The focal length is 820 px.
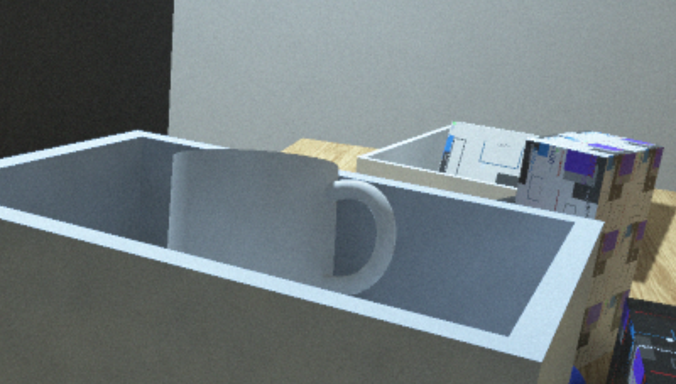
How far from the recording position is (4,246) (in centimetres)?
34.1

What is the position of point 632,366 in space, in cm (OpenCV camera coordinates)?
(19.1, 11.3, 53.5)

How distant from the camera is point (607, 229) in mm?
625

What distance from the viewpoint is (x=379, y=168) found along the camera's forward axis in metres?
0.99

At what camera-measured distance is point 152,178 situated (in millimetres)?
532

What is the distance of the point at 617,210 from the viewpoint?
630mm

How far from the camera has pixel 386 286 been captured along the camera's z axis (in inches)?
18.98

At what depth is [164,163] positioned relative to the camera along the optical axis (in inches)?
20.70

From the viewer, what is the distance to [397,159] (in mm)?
1112

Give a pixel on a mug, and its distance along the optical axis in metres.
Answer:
[272,215], 0.397 metres
